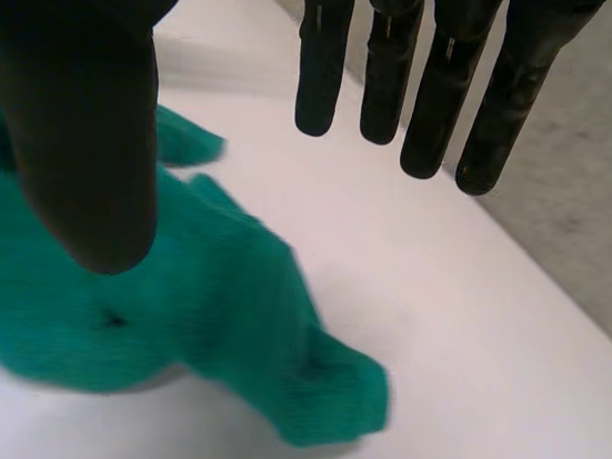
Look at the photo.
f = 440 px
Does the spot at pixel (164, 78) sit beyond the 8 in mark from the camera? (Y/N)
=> Y.
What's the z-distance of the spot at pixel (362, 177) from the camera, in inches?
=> 21.5 in.
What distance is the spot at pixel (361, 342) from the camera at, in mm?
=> 345 mm.
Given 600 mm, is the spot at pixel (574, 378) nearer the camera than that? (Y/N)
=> Y.
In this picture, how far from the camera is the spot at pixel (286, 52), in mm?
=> 728 mm.
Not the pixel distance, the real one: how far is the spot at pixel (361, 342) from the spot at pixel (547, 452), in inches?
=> 7.5 in.
